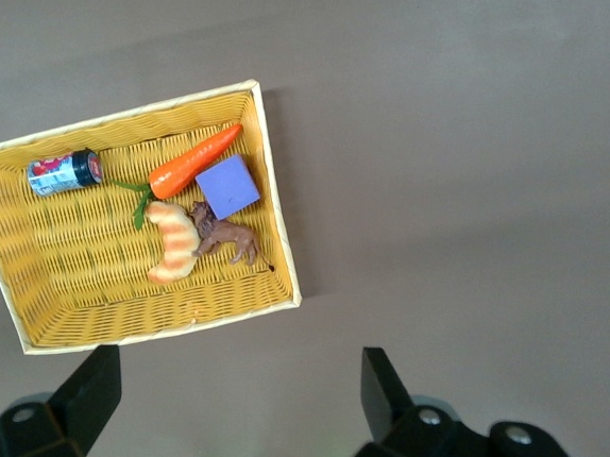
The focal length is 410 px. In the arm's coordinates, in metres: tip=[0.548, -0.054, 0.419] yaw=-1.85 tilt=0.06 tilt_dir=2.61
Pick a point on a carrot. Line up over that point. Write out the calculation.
Carrot: at (169, 179)
Going straight down, the gripper lands at: (265, 202)
Gap right in the picture ≈ -0.124 m
Gap up in the picture ≈ 0.033 m
Picture right, in the arm's axes = (cos(yaw), sin(yaw)) = (cos(-1.85), sin(-1.85)) = (-0.276, -0.961)
Picture up, in the arm's axes = (-sin(yaw), cos(yaw)) = (0.961, -0.276)
Move = gap right × picture right + gap up × picture up = -0.124 × (-0.276, -0.961) + 0.033 × (0.961, -0.276) = (0.066, 0.110) m
Goal = tip + move = (0.548, -0.054) + (0.066, 0.110) = (0.614, 0.056) m
Distance to move = √(0.066² + 0.110²) = 0.128 m
Lined up before moving (within 0.02 m)? 0.128 ≥ 0.02, so no
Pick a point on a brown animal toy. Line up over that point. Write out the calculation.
Brown animal toy: at (214, 231)
Going straight down, the gripper lands at: (265, 202)
Gap right in the picture ≈ -0.069 m
Gap up in the picture ≈ -0.038 m
Picture right, in the arm's axes = (cos(yaw), sin(yaw)) = (cos(-1.85), sin(-1.85)) = (-0.276, -0.961)
Picture up, in the arm's axes = (-sin(yaw), cos(yaw)) = (0.961, -0.276)
Move = gap right × picture right + gap up × picture up = -0.069 × (-0.276, -0.961) + (-0.038) × (0.961, -0.276) = (-0.017, 0.077) m
Goal = tip + move = (0.548, -0.054) + (-0.017, 0.077) = (0.531, 0.023) m
Distance to move = √((-0.017)² + 0.077²) = 0.079 m
Lined up before moving (within 0.02 m)? 0.079 ≥ 0.02, so no
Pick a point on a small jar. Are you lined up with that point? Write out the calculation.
Small jar: at (74, 170)
Going straight down, the gripper lands at: (265, 202)
Gap right in the picture ≈ -0.239 m
Gap up in the picture ≈ 0.047 m
Picture right, in the arm's axes = (cos(yaw), sin(yaw)) = (cos(-1.85), sin(-1.85)) = (-0.276, -0.961)
Picture up, in the arm's axes = (-sin(yaw), cos(yaw)) = (0.961, -0.276)
Move = gap right × picture right + gap up × picture up = -0.239 × (-0.276, -0.961) + 0.047 × (0.961, -0.276) = (0.111, 0.217) m
Goal = tip + move = (0.548, -0.054) + (0.111, 0.217) = (0.659, 0.163) m
Distance to move = √(0.111² + 0.217²) = 0.244 m
Lined up (within 0.02 m)? 0.244 ≥ 0.02, so no
